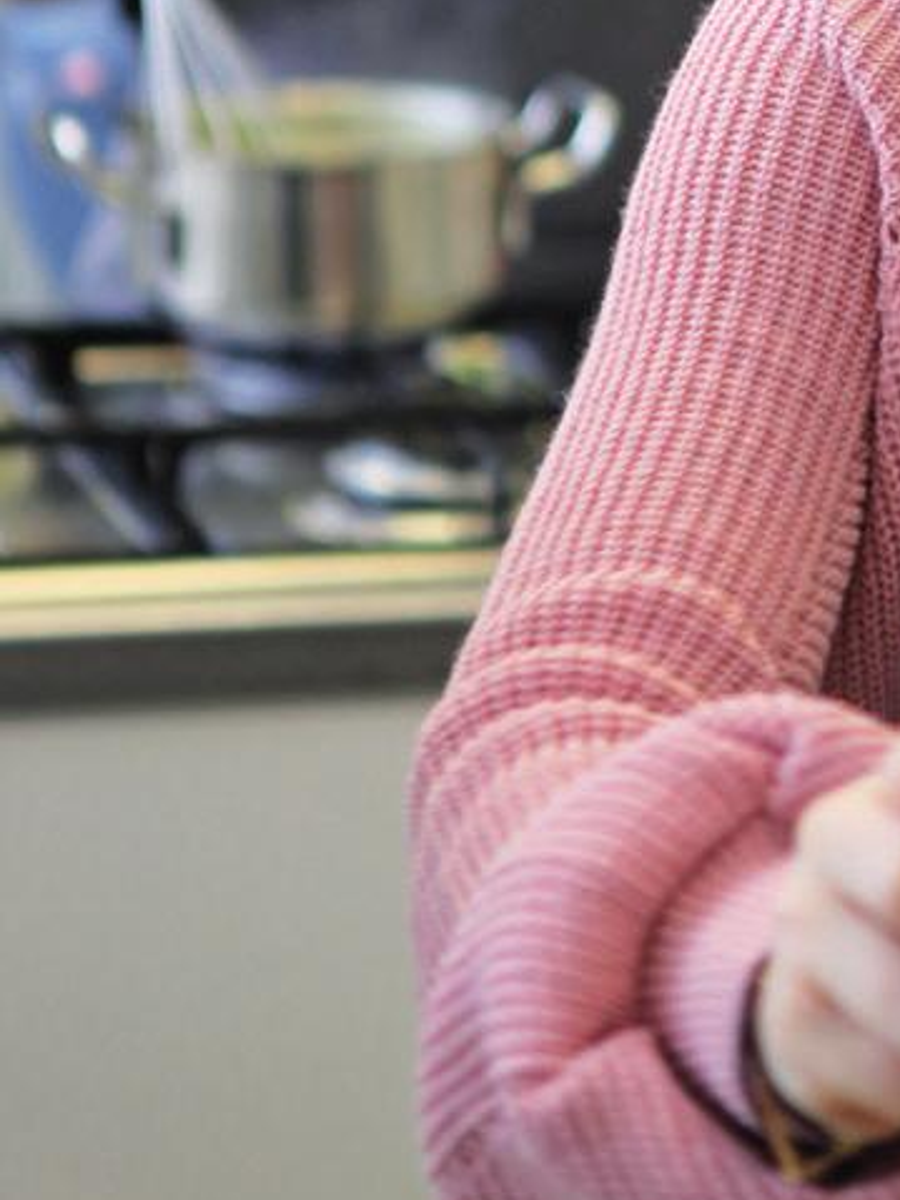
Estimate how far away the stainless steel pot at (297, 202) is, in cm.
269.1
